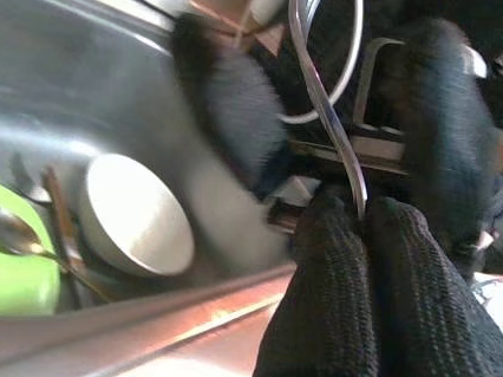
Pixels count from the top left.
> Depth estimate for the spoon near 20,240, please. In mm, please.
Its depth is about 436 millimeters.
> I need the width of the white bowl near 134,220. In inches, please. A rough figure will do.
Approximately 6 inches.
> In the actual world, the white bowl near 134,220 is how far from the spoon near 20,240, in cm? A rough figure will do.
~15 centimeters
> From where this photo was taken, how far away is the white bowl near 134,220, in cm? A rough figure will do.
57 centimeters.
